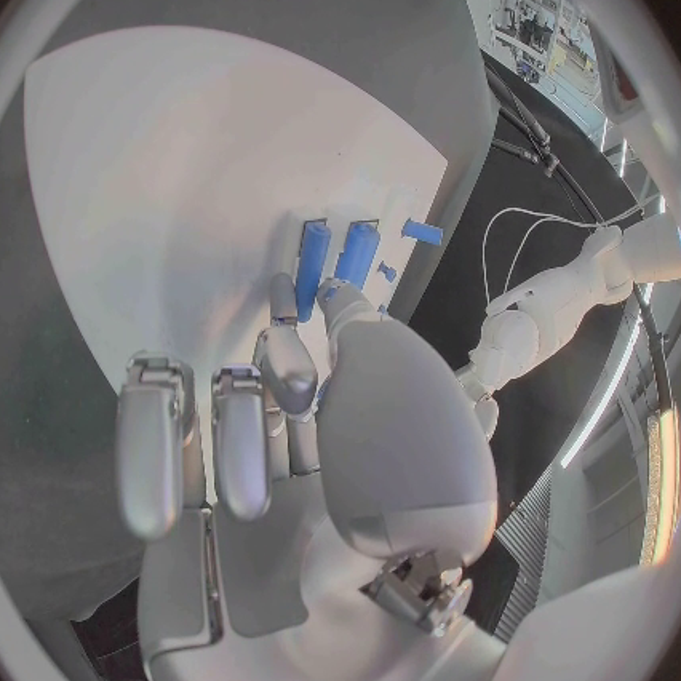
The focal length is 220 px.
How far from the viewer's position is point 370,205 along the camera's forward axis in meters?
0.166

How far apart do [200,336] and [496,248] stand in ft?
2.378

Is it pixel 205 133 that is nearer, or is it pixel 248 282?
pixel 205 133

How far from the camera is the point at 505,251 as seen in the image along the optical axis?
51.6 centimetres

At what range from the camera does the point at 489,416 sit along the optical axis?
291mm

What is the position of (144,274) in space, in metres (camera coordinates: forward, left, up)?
(0.064, 0.080, 0.023)

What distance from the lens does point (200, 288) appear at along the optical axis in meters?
0.092

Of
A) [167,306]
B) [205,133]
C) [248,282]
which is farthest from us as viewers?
[248,282]

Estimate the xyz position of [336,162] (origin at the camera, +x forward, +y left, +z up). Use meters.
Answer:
(0.115, 0.001, 0.087)

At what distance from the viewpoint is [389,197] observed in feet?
0.596

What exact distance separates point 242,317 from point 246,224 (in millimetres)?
49

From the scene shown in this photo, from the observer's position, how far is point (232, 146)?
0.068 m

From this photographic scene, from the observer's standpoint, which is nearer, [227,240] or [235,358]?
[227,240]

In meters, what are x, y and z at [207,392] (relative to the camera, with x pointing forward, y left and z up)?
(0.132, 0.094, -0.029)

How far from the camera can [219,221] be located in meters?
0.082

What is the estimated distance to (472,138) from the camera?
0.957ft

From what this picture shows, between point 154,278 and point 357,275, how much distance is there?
0.123 metres

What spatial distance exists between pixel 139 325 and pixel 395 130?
0.646ft

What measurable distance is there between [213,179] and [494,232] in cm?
71.0

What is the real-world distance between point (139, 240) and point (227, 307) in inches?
2.34

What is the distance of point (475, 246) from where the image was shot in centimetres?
56.5

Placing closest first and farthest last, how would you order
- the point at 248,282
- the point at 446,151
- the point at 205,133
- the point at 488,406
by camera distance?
the point at 205,133 → the point at 248,282 → the point at 446,151 → the point at 488,406

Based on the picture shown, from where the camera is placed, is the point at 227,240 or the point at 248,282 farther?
the point at 248,282
